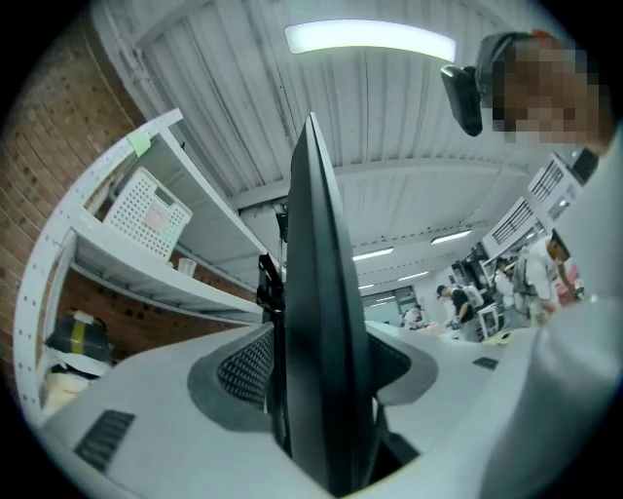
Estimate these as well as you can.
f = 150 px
Camera distance of the point at (387, 212)?
2.40 meters from the camera.
Roughly how far is the point at (249, 265) from the point at (380, 159) in the actual scene?
Best guess: 1.97 meters.
Can you tell how much farther the camera is from the point at (387, 218) than from the point at (249, 265)?
My estimate is 1.12 meters.
Roughly how far is the point at (387, 212) from the point at (387, 218) in the actual scene?
Estimated: 0.17 meters.
